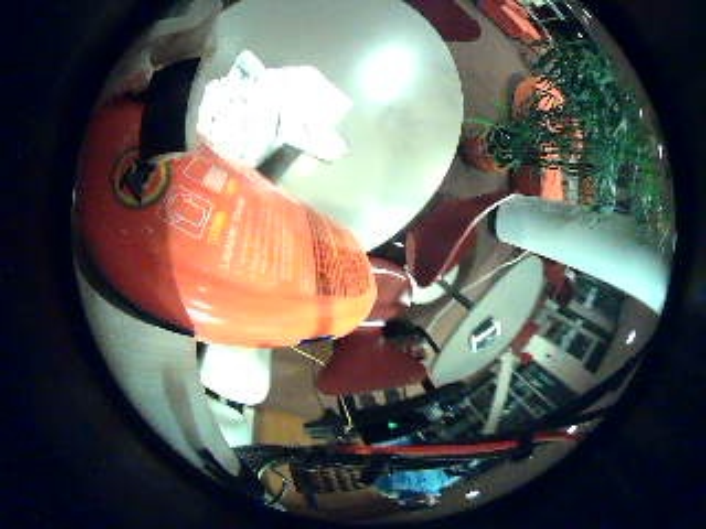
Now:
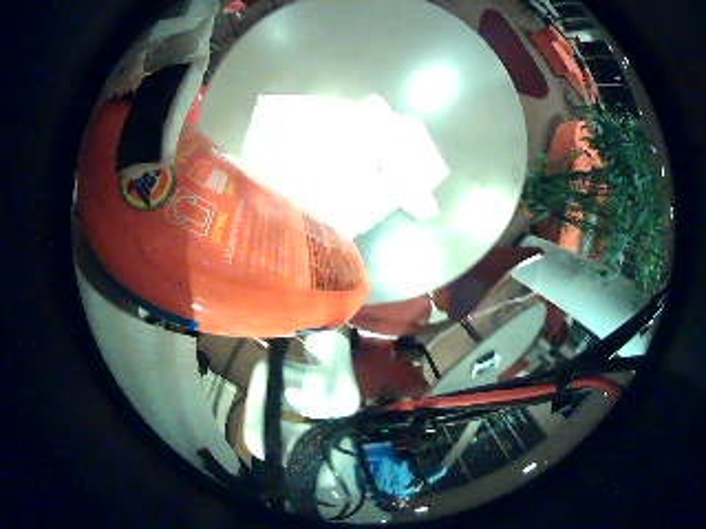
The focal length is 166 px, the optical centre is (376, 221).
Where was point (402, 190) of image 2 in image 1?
[275, 121]
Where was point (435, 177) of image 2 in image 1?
[338, 115]
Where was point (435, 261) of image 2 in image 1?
[366, 211]
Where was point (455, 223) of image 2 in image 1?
[379, 163]
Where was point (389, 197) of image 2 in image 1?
[262, 131]
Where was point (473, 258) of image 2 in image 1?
[417, 203]
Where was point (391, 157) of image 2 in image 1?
[261, 95]
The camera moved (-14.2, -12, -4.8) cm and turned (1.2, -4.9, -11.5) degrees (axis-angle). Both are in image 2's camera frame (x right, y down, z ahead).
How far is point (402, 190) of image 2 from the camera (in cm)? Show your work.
Same point in image 1: (275, 121)
Lens distortion: too large to triangulate
Depth ≈ 26.0 cm
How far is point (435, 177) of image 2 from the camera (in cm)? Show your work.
Same point in image 1: (338, 115)
Lens distortion: too large to triangulate
Depth ≈ 35.9 cm
